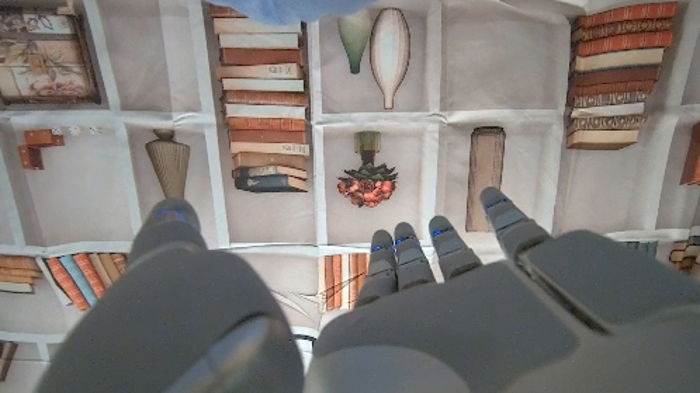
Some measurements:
The depth of the spot at pixel (489, 145) is 518 millimetres.
By my estimate, the spot at pixel (509, 169) is 531 millimetres from the camera.
As for the spot at pixel (652, 4) and the spot at pixel (690, 194), the farther away is the spot at pixel (690, 194).
The spot at pixel (690, 194) lies at a distance from the spot at pixel (509, 169) of about 352 millimetres.
The camera sees the spot at pixel (245, 226) at a depth of 538 millimetres.
The spot at pixel (207, 9) sits 452 millimetres from the camera.
The distance separating the spot at pixel (591, 197) and the spot at pixel (489, 145) is roughly 221 millimetres.
